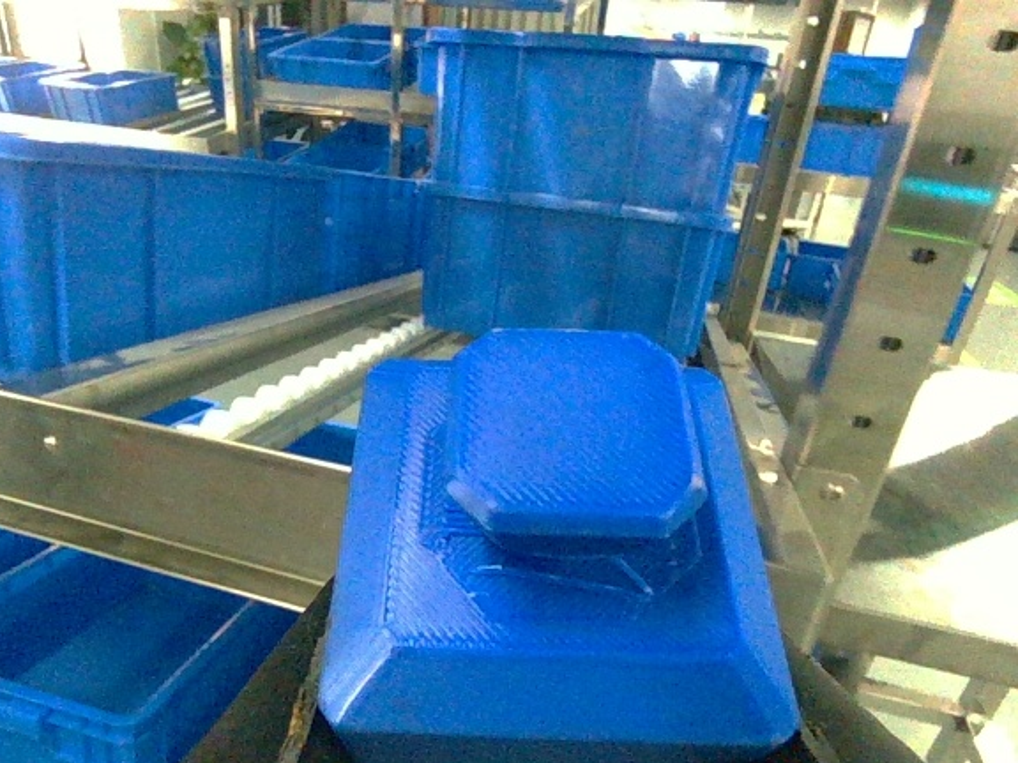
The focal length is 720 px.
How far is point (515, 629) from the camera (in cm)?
6.4
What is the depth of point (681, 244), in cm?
76.1
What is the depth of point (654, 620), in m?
0.065
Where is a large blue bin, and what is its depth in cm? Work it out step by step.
Location: (513, 260)
Opposite edges: (424, 255), (710, 287)
Size in pixels = √((710 - 424)² + (287 - 255)²) = 288 px
Physical size ≈ 32.7 cm
Depth = focal length × physical size / size in pixels = 720 × 32.7 / 288 = 81.8 cm
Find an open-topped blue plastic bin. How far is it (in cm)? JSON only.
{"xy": [513, 680], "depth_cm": 6.4}
